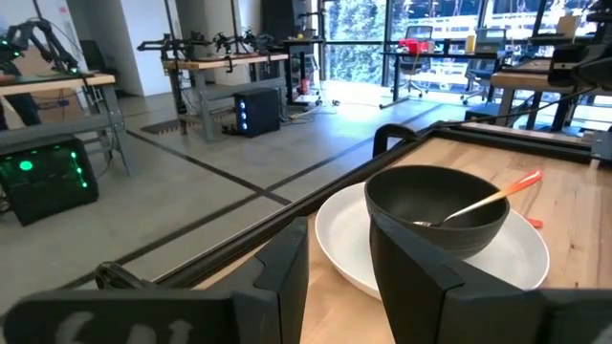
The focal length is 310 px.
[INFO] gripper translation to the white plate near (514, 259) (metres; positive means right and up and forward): (0.215, -0.145, 0.189)
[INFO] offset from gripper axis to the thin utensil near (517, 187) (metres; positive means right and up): (0.205, -0.065)
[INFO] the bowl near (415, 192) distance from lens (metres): 0.390
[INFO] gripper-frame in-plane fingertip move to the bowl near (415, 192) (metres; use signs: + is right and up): (0.123, -0.098)
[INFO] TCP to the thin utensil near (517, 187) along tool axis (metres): 0.198
